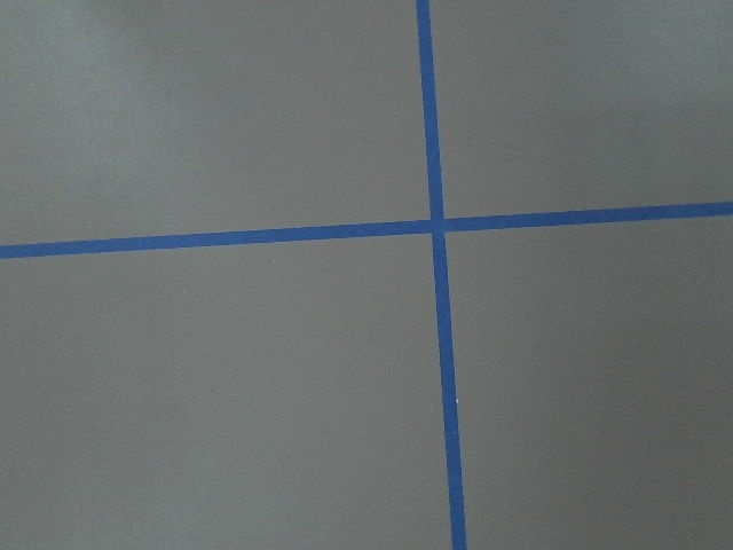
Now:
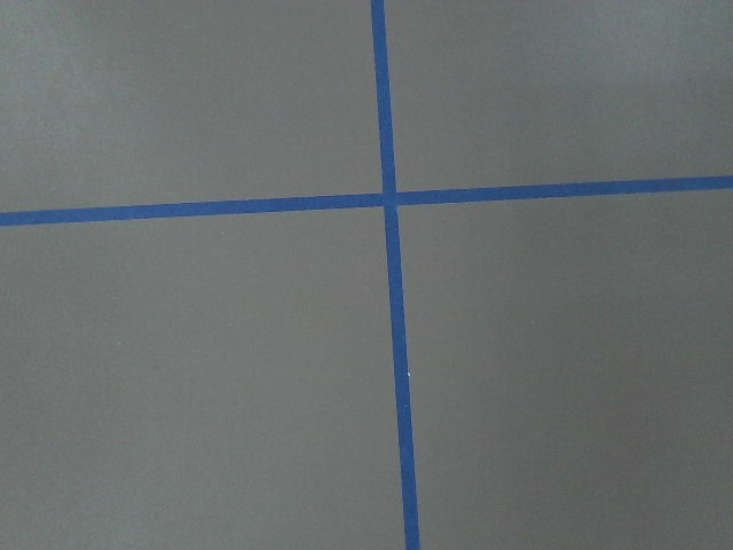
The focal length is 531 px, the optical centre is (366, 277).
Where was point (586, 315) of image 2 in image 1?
[637, 342]
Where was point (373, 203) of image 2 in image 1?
[422, 230]
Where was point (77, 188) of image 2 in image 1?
[138, 218]
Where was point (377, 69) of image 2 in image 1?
[424, 97]
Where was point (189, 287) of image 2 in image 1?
[244, 312]
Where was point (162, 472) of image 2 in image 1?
[219, 490]
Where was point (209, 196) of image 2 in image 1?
[262, 224]
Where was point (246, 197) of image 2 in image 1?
[298, 225]
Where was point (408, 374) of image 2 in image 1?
[456, 400]
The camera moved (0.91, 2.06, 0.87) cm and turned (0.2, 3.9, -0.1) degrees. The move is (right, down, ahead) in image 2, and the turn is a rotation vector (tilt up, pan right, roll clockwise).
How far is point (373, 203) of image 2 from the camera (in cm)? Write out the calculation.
Same point in image 1: (422, 230)
Lens distortion: small
With the camera's turn undone = (422, 230) rotated by (-0.2, -3.9, 0.1) degrees = (386, 232)
Disparity in y = 232 - 203 = 29 px
Pixels from centre = 232 - 277 = -45 px
Depth = (focal length * move down - pixels from centre * move ahead) / disparity = (531 * 2.06 - (-45) * 0.87) / 29 = (1093.86 - (-39.15)) / 29 = 1133.01 / 29 = 39.1 cm
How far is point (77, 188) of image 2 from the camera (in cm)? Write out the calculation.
Same point in image 1: (138, 218)
Lens distortion: small
With the camera's turn undone = (138, 218) rotated by (-0.2, -3.9, 0.1) degrees = (94, 218)
Disparity in y = 218 - 188 = 30 px
Pixels from centre = 218 - 277 = -59 px
Depth = (focal length * move down - pixels from centre * move ahead) / disparity = (531 * 2.06 - (-59) * 0.87) / 30 = (1093.86 - (-51.33)) / 30 = 1145.19 / 30 = 38.2 cm
